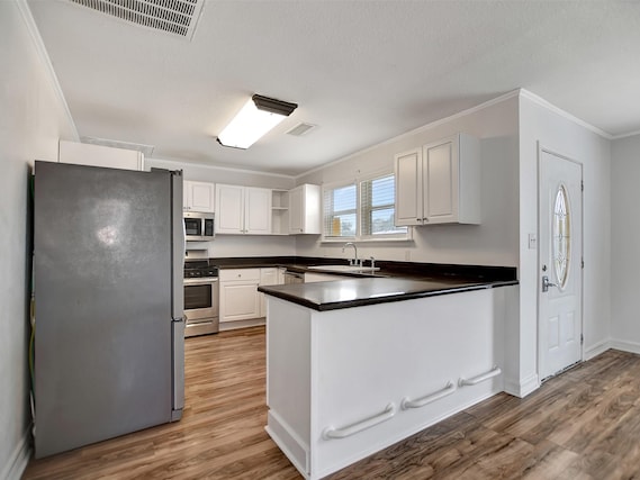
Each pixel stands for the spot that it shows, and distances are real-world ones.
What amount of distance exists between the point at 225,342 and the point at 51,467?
2.37m

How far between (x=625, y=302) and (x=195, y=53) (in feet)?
16.0

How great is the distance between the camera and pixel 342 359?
5.94 ft

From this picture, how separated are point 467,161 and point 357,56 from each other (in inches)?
51.5

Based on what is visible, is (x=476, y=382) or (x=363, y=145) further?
(x=363, y=145)

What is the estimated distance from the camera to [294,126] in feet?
11.5

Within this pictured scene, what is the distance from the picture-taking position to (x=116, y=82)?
2563 millimetres

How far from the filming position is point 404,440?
2.03 meters

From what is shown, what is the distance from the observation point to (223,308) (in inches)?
187

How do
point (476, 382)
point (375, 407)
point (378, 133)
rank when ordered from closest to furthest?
point (375, 407) → point (476, 382) → point (378, 133)

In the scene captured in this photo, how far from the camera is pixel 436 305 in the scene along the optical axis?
222 cm

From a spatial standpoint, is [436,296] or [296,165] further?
[296,165]

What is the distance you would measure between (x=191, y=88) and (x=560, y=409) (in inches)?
146

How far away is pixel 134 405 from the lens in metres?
2.16

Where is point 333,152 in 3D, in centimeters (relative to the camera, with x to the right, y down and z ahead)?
(19, -120, 451)

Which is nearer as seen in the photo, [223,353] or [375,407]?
[375,407]

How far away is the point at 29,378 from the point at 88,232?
94 centimetres

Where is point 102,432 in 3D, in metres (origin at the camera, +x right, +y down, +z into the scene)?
(-1.33, 1.18, 2.08)

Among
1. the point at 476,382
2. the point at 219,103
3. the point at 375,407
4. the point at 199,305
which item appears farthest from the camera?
the point at 199,305

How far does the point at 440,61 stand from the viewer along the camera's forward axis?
221 cm

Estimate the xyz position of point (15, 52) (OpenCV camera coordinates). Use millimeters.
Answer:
(-1543, -954, 1739)

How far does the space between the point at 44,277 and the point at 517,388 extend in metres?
3.33

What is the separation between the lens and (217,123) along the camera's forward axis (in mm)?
3408
